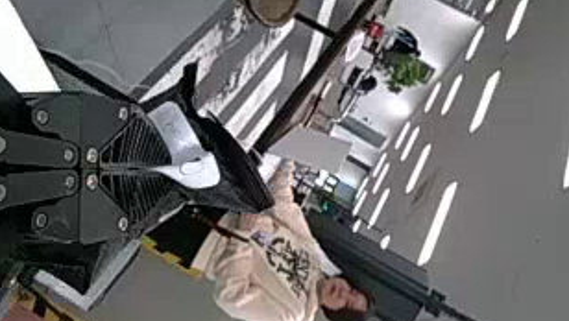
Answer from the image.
From this vantage point, how far off is the spot at pixel (333, 281)? Give it in metres. Round it.
Answer:
roughly 1.8 m
What's the range from the camera to the spot at pixel (128, 50)? Give it in metres. Round it.
Answer:
roughly 2.0 m
Find the distance between the spot at pixel (157, 50) and the camera. Give it in metres. Round it.
Answer:
roughly 2.3 m
closer one? the spot at pixel (263, 115) / the spot at pixel (209, 268)
Answer:
the spot at pixel (209, 268)
